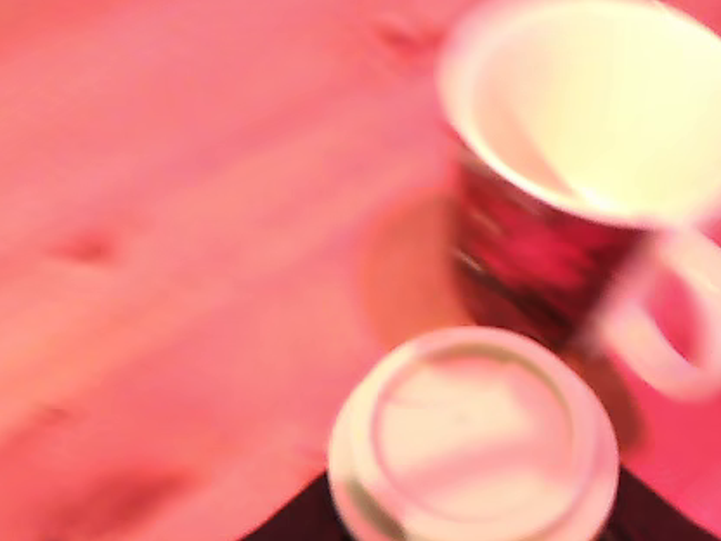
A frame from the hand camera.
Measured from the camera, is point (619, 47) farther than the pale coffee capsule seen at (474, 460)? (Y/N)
Y
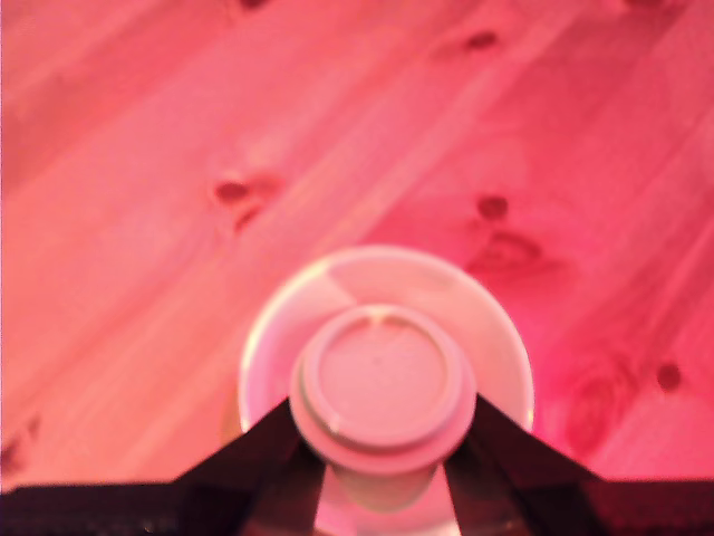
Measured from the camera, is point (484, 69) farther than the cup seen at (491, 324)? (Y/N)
Y
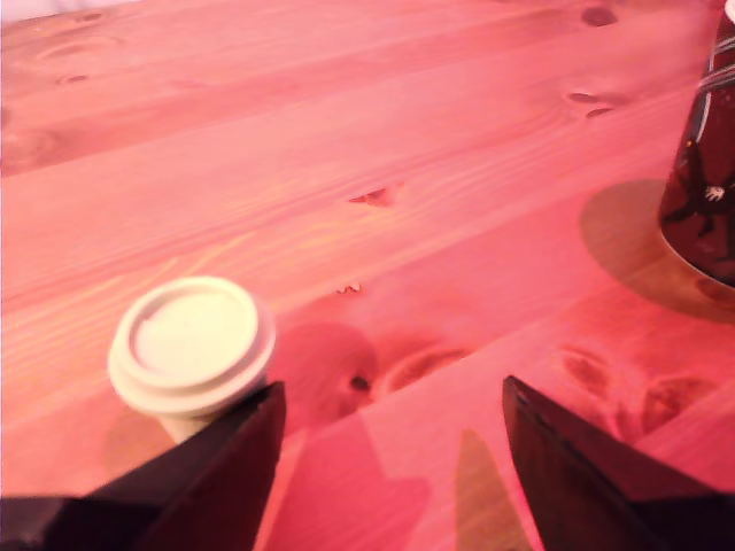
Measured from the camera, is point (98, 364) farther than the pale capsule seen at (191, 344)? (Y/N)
Y
